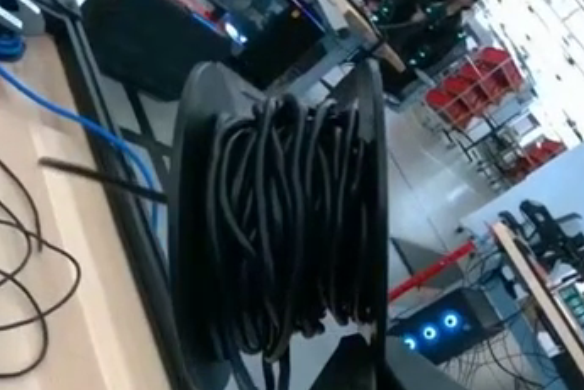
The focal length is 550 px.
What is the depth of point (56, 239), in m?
0.38
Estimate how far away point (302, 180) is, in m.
0.11
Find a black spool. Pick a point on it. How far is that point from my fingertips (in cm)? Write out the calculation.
Where the fingertips would meet: pixel (369, 361), depth ≈ 10.9 cm
Black spool: pixel (349, 278), depth ≈ 10.5 cm
Forward = object depth − fingertip depth = 10.5 − 10.9 = -0.4 cm
Right of the fingertips ≈ -0.4 cm
Down from the fingertips ≈ -1.7 cm
Distance = √(forward² + right² + down²) = √((-0.4)² + (-0.4)² + (-1.7)²) = 1.8 cm
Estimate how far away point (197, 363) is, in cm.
10.6
